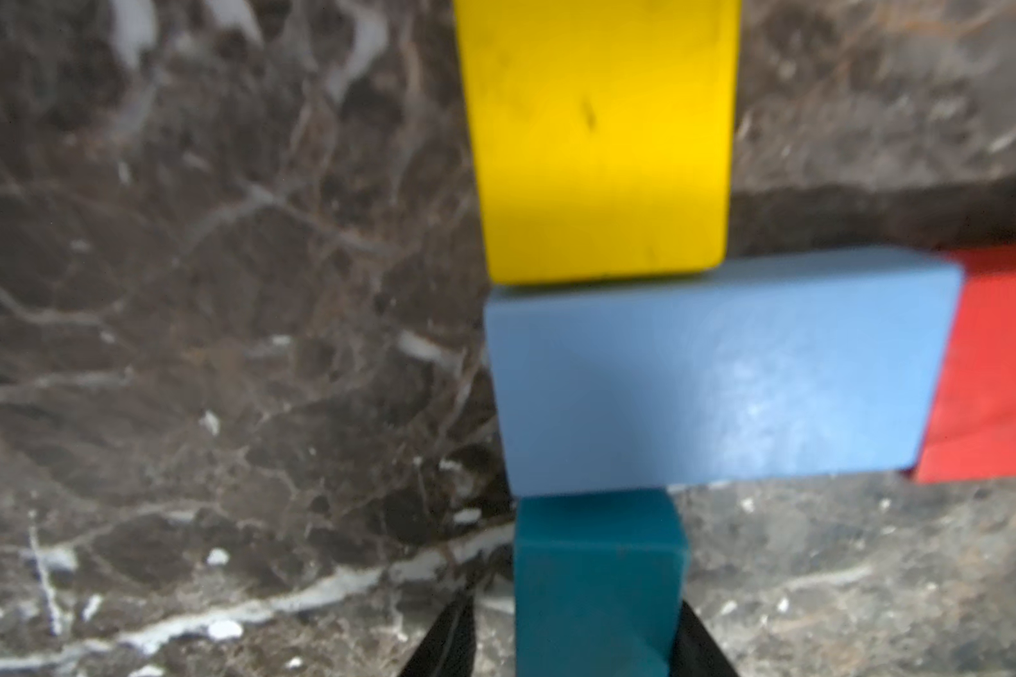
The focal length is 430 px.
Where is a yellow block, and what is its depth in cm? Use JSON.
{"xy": [597, 84], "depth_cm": 4.6}
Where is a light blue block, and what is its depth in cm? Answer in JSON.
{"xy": [760, 367], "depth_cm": 5.6}
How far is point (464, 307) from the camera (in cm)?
6.9
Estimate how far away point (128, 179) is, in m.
0.063
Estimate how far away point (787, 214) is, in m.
0.064
